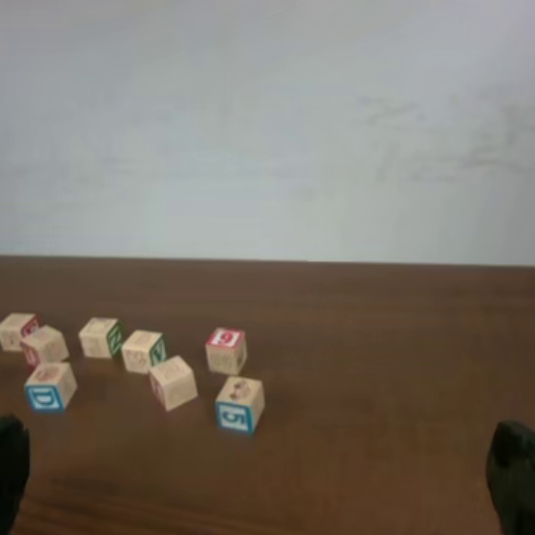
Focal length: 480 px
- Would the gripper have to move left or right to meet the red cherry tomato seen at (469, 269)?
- No red cherry tomato in view, so I can't say.
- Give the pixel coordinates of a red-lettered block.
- (173, 382)
